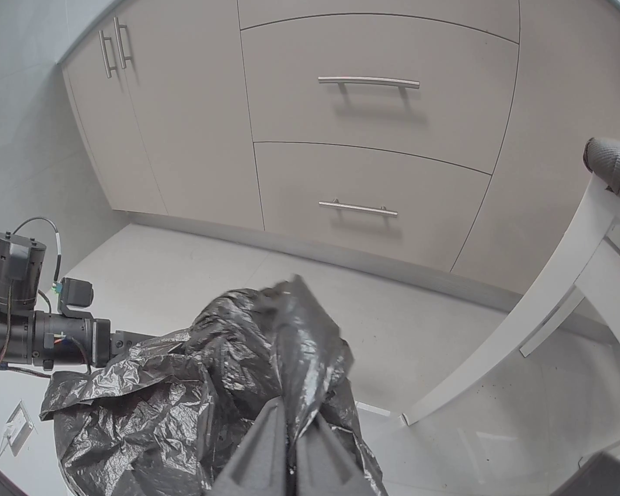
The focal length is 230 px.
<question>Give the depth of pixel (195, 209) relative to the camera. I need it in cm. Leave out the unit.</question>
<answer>62</answer>
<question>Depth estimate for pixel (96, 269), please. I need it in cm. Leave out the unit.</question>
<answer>62</answer>
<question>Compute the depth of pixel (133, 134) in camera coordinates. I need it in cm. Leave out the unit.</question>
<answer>52</answer>
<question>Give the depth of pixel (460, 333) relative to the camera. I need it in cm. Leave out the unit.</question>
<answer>46</answer>
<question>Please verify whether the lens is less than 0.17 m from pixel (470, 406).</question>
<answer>No.</answer>
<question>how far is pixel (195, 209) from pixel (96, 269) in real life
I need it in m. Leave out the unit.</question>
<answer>0.49</answer>
